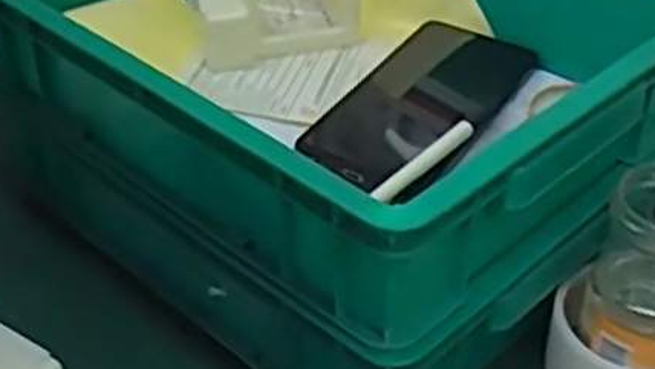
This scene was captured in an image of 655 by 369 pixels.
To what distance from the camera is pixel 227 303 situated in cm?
52.5

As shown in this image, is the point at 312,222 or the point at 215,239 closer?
the point at 312,222

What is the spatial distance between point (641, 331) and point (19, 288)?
1.167 feet

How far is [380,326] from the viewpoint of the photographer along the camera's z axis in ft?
1.413

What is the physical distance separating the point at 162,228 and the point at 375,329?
6.71 inches

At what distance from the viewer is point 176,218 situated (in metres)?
0.539

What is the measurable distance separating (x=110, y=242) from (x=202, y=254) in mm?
74

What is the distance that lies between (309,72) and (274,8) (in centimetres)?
6.6

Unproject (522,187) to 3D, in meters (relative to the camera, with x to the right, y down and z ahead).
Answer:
(0.086, 0.001, 0.442)

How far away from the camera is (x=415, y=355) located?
0.443 m

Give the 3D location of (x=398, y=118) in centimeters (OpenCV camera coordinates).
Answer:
(5.4, -5.0, 76.3)

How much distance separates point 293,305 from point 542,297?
0.426ft

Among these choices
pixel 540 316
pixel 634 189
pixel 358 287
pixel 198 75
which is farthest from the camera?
pixel 198 75

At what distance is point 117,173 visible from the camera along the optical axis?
564 millimetres

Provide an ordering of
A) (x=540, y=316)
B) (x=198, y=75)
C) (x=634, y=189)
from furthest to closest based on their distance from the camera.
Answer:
(x=198, y=75)
(x=540, y=316)
(x=634, y=189)

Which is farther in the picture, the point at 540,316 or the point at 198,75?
the point at 198,75

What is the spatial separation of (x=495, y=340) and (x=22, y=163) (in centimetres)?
30.0

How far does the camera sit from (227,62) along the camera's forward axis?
617 mm

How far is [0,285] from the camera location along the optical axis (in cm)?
60.5

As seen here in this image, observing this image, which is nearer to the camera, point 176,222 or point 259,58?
point 176,222

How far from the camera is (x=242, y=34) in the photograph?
0.603 m

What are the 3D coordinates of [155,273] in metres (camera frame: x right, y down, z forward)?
(-0.096, 0.049, 0.560)

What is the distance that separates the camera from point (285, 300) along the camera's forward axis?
1.558ft
